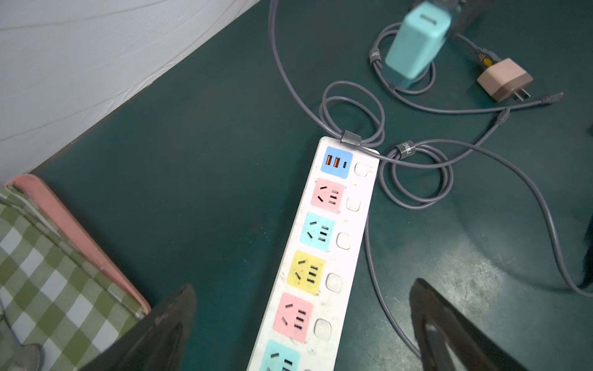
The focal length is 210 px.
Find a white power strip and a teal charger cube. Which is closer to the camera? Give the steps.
White power strip: at (297, 343), depth ≈ 20.2 cm
Teal charger cube: at (418, 41), depth ≈ 14.4 cm
Comparison: 14.4 < 20.2
Closer to the camera: teal charger cube
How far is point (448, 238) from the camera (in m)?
0.251
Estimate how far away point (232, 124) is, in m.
0.323
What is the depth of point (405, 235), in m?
0.255
